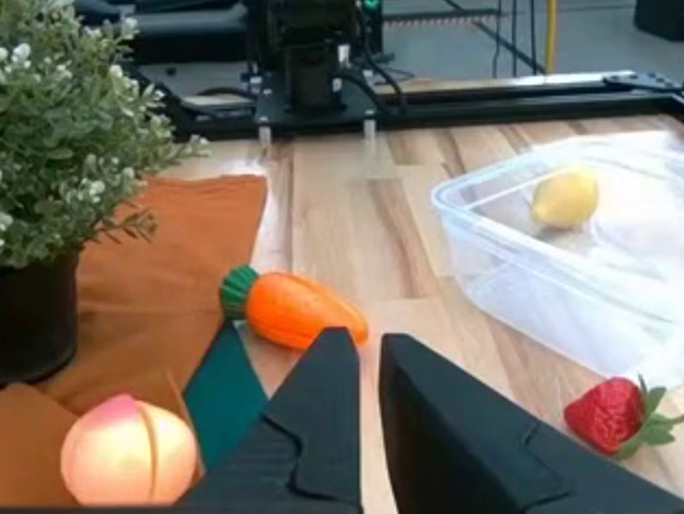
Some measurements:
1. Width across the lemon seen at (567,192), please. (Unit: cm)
4.5
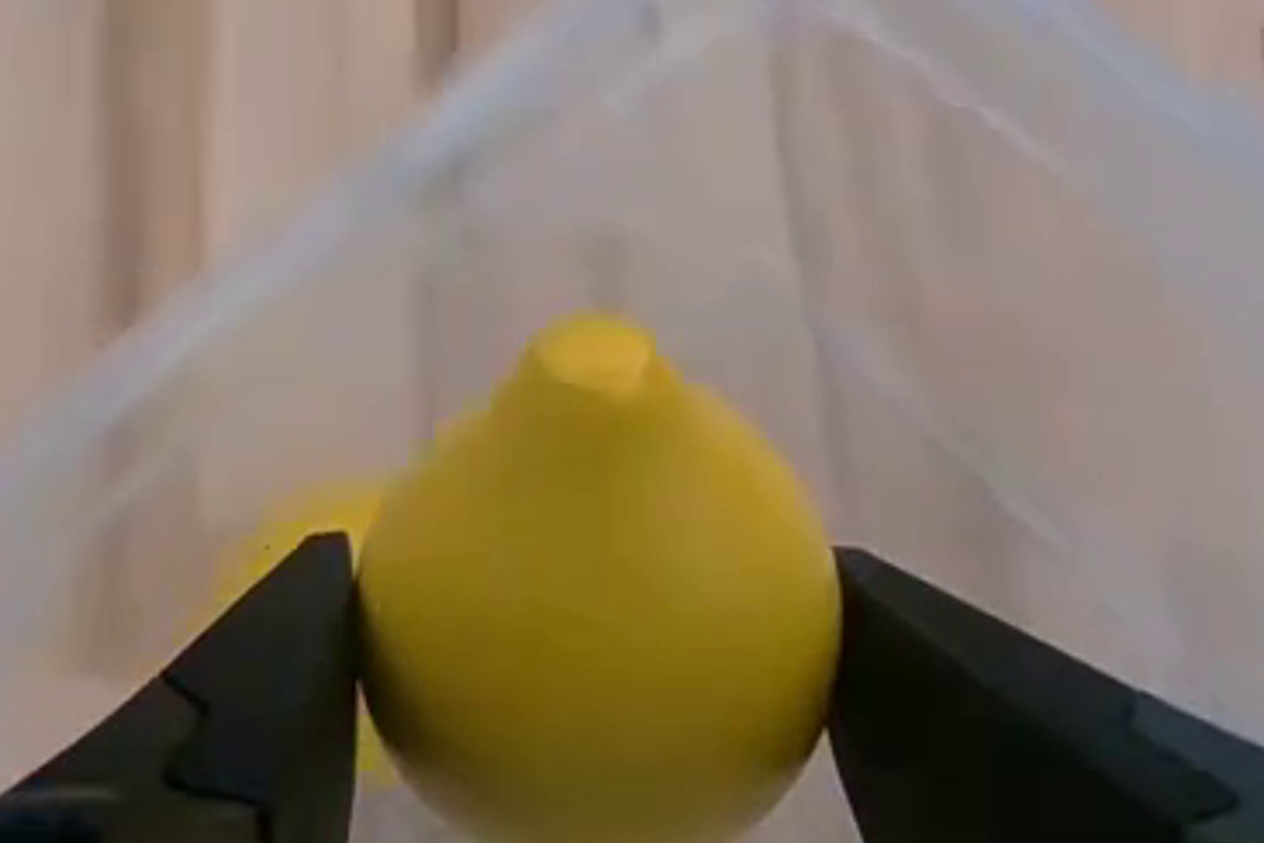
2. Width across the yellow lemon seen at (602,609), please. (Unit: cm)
4.0
